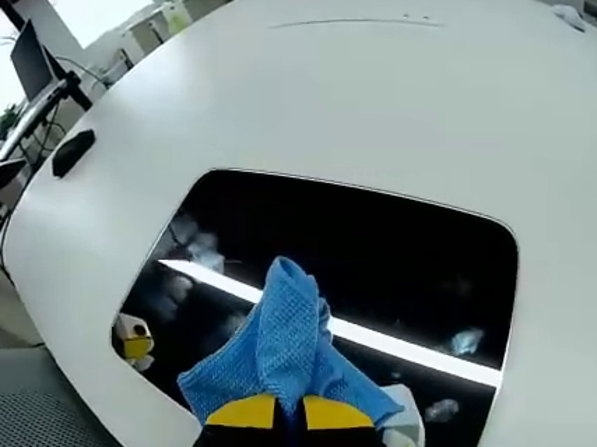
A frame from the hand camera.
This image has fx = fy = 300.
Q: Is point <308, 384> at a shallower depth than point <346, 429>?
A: nope
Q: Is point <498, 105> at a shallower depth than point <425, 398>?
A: nope
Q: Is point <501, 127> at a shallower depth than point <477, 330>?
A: nope
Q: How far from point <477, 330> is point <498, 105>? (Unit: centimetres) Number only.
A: 21.1
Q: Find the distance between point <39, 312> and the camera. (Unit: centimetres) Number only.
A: 21.2
